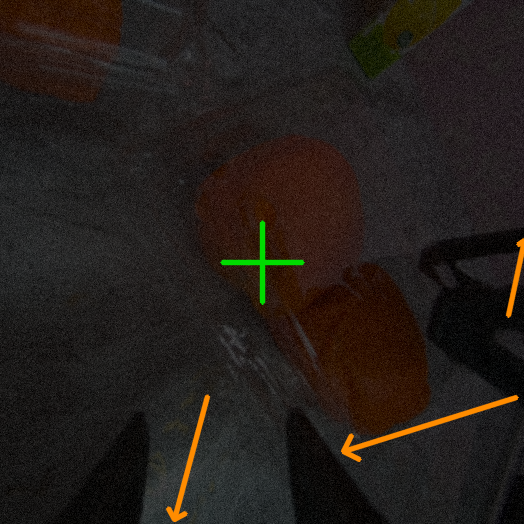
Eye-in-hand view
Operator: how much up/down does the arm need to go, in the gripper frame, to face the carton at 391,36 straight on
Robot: up by 0.137 m
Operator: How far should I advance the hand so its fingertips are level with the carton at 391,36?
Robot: 0.274 m
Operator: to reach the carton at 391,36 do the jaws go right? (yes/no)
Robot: yes
